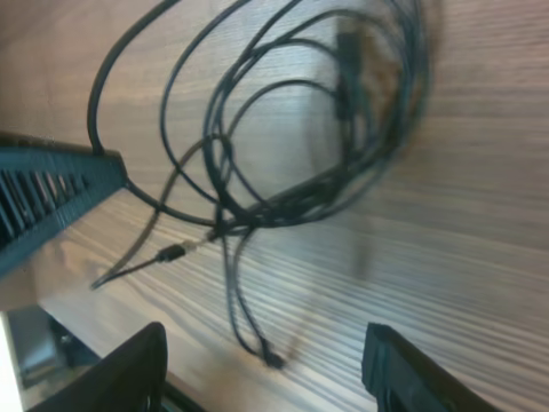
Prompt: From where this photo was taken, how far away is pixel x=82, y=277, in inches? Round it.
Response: 24

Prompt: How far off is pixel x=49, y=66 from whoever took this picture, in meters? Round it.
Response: 0.52

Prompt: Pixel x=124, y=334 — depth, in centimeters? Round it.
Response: 54

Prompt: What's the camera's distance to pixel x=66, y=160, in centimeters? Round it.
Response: 16

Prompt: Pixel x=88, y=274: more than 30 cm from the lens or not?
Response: Yep.

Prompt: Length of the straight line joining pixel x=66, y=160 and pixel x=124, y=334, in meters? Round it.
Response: 0.45

